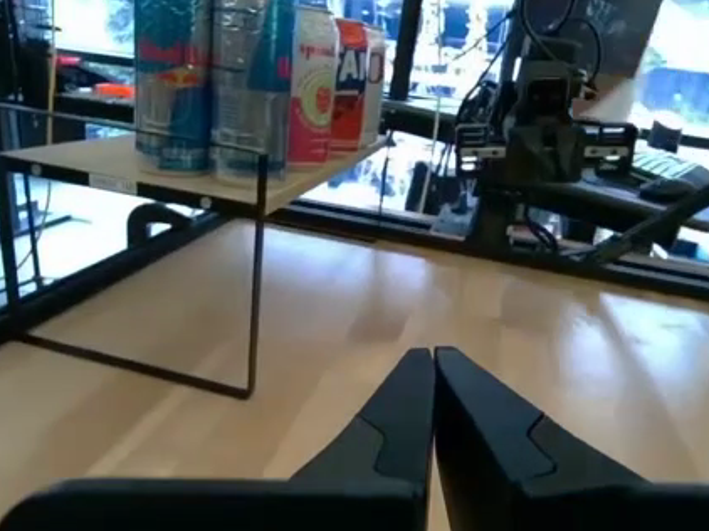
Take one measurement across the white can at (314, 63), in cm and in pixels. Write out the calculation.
Physical size ≈ 11.7 cm
Edges: (306, 166), (319, 8)
Size in the image = √((319 - 306)² + (166 - 8)²) = 159 px
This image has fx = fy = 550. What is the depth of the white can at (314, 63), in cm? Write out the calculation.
Depth = focal length × physical size / size in the image = 550 × 11.7 / 159 = 40.5 cm
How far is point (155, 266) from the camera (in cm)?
59.7
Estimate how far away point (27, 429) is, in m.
0.339
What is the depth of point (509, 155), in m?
0.567
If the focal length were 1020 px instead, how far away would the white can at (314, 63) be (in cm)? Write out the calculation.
Depth = focal length × physical size / size in the image = 1020 × 11.7 / 159 = 75.1 cm
